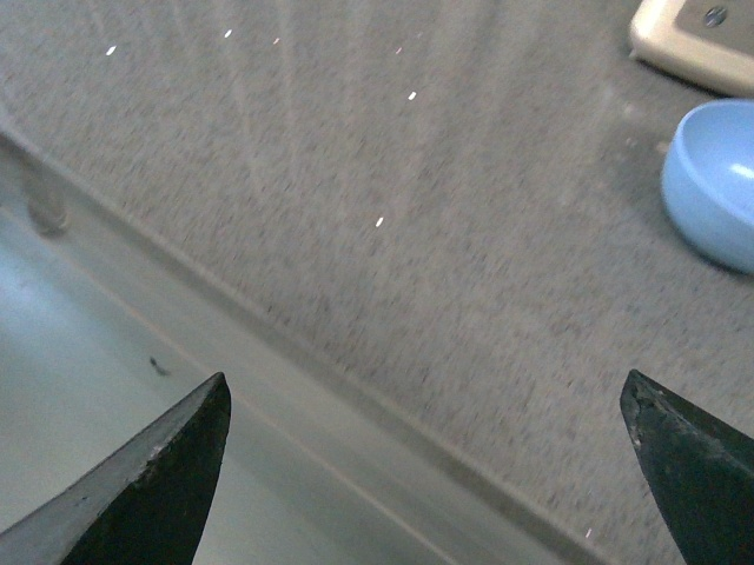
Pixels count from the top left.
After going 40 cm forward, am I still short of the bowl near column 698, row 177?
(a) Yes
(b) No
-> (b) No
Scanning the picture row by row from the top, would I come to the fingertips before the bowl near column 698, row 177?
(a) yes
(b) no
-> (b) no
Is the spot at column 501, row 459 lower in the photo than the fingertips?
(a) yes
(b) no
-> (a) yes
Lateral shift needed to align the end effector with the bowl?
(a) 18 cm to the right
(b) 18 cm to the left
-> (a) 18 cm to the right
